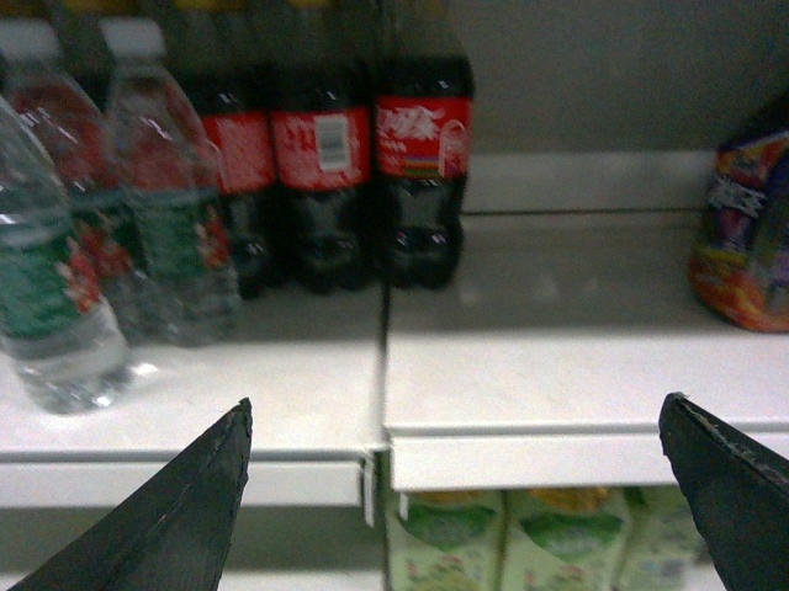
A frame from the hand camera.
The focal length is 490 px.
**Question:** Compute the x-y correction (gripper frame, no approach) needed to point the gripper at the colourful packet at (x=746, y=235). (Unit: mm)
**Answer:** right 236 mm and down 63 mm

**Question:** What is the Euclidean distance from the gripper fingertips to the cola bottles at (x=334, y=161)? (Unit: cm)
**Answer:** 32 cm

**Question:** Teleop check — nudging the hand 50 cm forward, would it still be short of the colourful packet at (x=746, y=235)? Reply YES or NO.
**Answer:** NO

